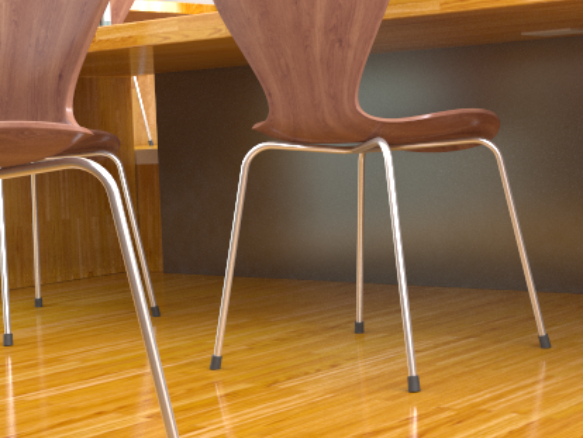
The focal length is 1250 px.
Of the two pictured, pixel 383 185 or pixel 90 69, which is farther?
pixel 90 69

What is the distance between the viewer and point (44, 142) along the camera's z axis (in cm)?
125

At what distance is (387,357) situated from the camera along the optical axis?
82.1 inches

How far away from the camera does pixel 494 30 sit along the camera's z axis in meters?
2.36

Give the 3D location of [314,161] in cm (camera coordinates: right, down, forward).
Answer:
(6, -15, 316)

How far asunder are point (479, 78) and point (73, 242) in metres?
1.31

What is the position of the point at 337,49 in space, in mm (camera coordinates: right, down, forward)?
(68, -254, 1878)

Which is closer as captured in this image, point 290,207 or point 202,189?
point 290,207

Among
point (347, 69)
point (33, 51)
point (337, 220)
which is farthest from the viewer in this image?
point (337, 220)

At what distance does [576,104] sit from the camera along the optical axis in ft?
8.60

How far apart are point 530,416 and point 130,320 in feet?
4.16

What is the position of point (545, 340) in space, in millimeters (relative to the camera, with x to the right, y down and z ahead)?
(422, 203, 2061)

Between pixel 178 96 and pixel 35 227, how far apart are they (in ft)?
2.24

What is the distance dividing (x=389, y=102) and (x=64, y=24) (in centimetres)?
167

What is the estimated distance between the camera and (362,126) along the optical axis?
1893mm

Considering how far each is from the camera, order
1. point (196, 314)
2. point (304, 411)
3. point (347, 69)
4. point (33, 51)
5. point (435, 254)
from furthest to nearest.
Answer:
1. point (435, 254)
2. point (196, 314)
3. point (347, 69)
4. point (304, 411)
5. point (33, 51)

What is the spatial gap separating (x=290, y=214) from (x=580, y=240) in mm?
853

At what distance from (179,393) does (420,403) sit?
39 centimetres

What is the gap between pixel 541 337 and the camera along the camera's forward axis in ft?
6.76

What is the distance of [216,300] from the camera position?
2927 mm

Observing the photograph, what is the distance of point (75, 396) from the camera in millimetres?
1949

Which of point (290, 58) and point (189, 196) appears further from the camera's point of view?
point (189, 196)

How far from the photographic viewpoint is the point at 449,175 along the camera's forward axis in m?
2.87
